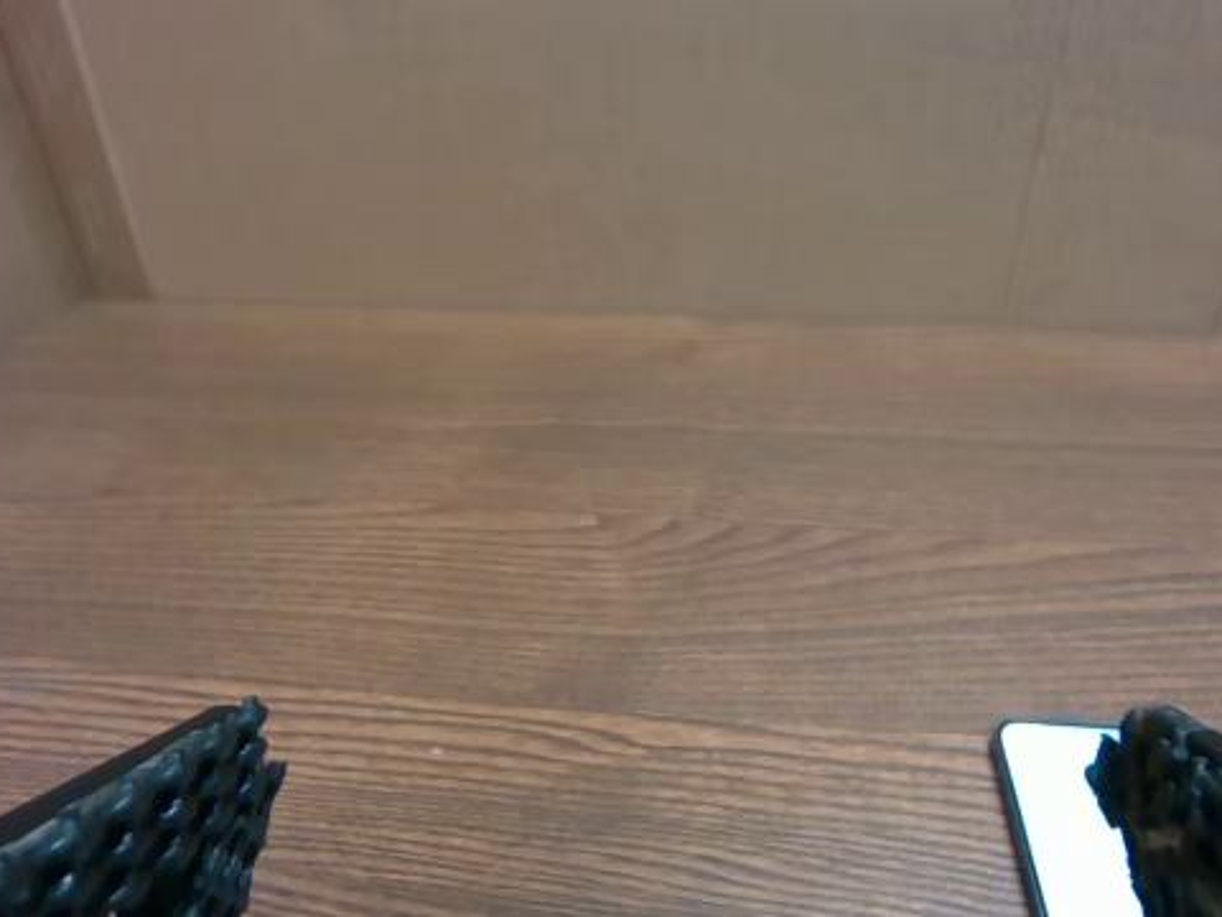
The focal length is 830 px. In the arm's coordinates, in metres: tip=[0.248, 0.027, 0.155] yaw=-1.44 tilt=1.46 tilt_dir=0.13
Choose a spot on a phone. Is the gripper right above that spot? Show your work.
Phone: pixel (1073, 849)
Where the gripper would land: below the picture
Error right in the picture ≈ 0.129 m
Error up in the picture ≈ 0.089 m
Picture right, in the arm's axes = (cos(yaw), sin(yaw)) = (cos(-1.44), sin(-1.44)) = (0.130, -0.991)
Picture up, in the arm's axes = (-sin(yaw), cos(yaw)) = (0.991, 0.130)
Move = error right * picture right + error up * picture up = 0.129 * (0.130, -0.991) + 0.089 * (0.991, 0.130) = (0.105, -0.116) m
Target = tip + move = (0.248, 0.027) + (0.105, -0.116) = (0.353, -0.089) m
Distance to move = sqrt(0.105^2 + (-0.116)^2) = 0.156 m
Lined up (within 0.02 m)? 0.156 >= 0.02, so no
